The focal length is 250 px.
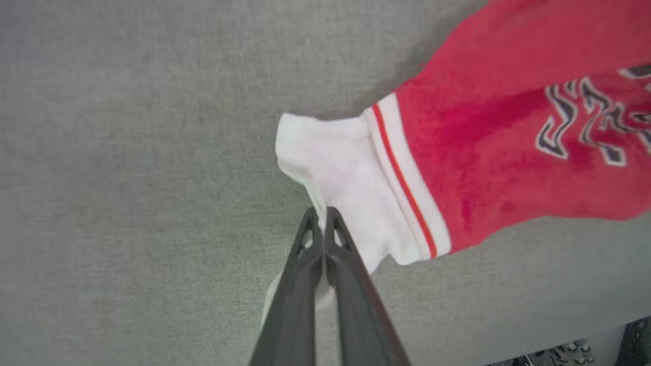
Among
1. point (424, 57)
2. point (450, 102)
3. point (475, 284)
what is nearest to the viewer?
point (450, 102)

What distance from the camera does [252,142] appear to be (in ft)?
0.474

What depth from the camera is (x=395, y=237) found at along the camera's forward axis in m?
0.141

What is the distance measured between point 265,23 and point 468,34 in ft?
0.355

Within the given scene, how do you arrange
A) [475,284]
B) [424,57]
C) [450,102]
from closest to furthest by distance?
1. [450,102]
2. [424,57]
3. [475,284]

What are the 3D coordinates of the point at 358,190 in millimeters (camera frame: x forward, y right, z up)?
(136, 18, 2)

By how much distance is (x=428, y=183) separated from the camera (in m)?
0.132

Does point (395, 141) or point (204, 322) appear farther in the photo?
point (204, 322)

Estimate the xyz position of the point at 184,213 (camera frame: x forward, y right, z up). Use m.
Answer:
(0.145, -0.083, -0.011)

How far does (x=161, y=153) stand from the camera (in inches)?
5.48

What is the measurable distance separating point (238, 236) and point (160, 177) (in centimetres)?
5.5

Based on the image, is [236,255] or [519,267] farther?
[519,267]

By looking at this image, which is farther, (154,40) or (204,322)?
(204,322)

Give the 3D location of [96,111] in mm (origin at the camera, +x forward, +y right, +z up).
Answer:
(133, -127, 46)

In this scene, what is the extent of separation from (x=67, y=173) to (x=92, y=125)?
0.103 feet

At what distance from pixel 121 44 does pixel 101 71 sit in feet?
0.060

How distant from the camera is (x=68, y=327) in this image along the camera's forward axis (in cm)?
14.7

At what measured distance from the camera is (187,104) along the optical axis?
138mm

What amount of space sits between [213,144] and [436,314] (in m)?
0.198

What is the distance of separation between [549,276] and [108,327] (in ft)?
1.080

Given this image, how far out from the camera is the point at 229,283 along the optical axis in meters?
0.156

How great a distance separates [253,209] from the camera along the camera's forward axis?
0.493 ft

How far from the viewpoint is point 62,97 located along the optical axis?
13.0cm
